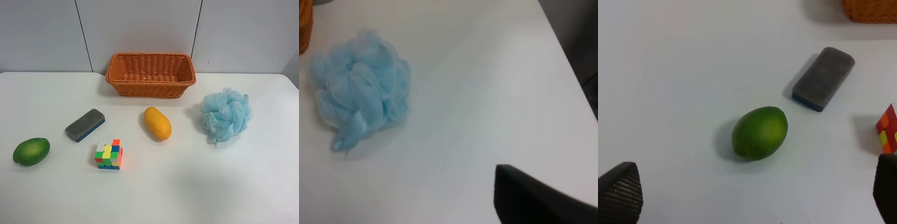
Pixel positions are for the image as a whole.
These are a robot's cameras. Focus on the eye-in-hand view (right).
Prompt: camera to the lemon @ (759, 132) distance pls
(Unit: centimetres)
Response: Its depth is about 25.2 centimetres.

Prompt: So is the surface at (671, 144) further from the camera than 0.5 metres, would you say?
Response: No.

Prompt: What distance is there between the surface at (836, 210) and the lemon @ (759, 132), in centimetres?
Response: Best guess: 12.2 centimetres.

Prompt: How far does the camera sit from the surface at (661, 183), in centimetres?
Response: The depth is 29.2 centimetres.

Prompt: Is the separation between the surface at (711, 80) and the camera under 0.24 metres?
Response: No.

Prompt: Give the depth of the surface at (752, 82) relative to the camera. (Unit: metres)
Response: Roughly 0.346 metres.

